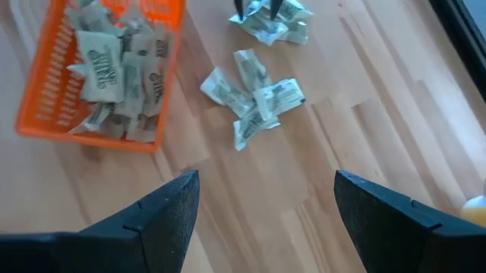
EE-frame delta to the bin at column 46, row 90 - left 189 millimeters, up 19 millimeters, forward 120 millimeters
